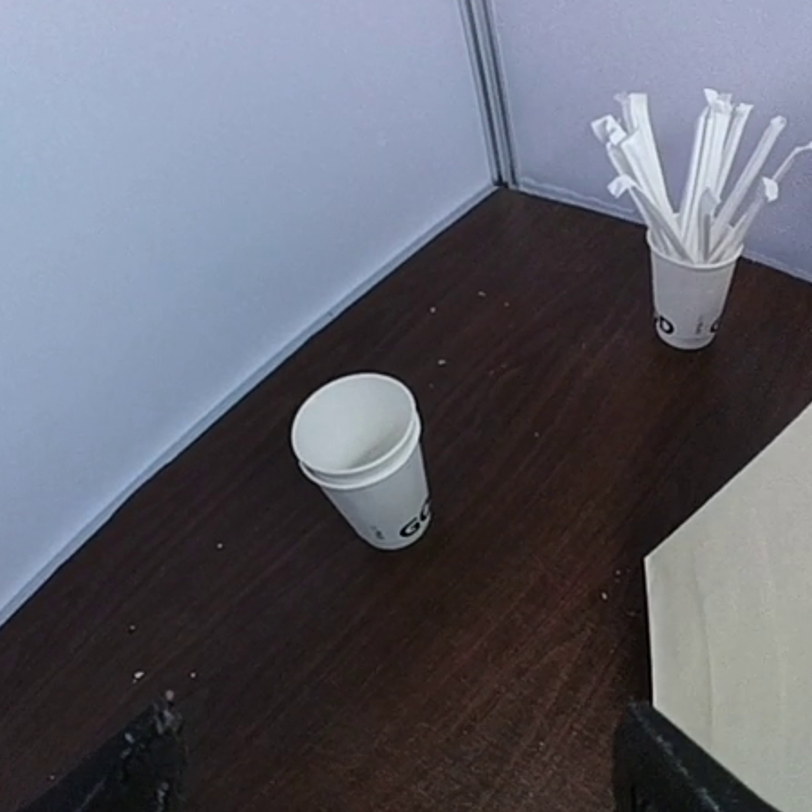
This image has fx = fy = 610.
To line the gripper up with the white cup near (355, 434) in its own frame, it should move 1.3 inches left and 4.1 inches down.
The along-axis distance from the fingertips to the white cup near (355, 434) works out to 13.4 inches.
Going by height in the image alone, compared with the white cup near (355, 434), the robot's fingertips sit lower.
